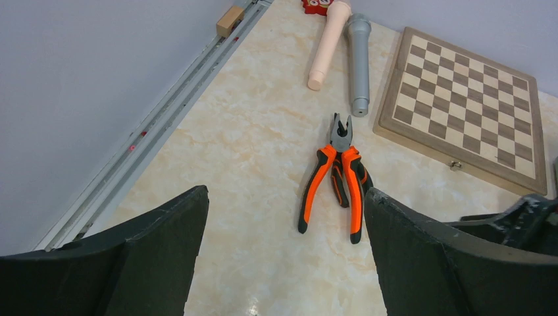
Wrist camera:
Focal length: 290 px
Q: Tell me the along-axis distance from the gripper's tips to the orange-and-black long-nose pliers at pixel x=337, y=155. I need it in centimetres. Round it.
A: 19
Q: If you want to line up with the orange-and-black long-nose pliers at pixel x=337, y=155, is it a left or a right move?
A: right
